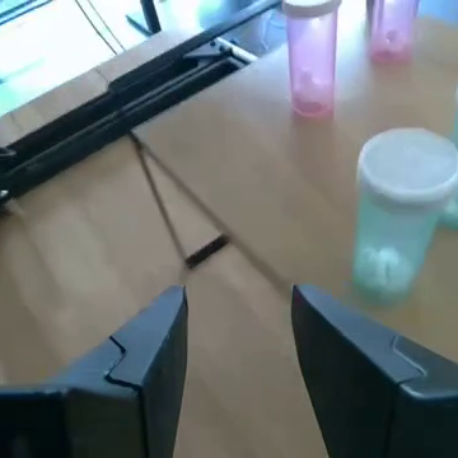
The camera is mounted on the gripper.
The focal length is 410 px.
Among the pink bottle at (x=311, y=84) and the cap at (x=410, y=160), the end effector's fingertips are closer to the cap.
